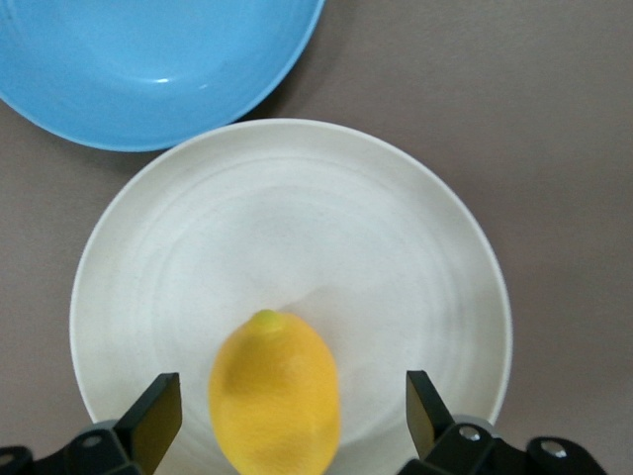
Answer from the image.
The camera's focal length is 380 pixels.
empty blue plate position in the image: (148, 59)
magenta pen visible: false
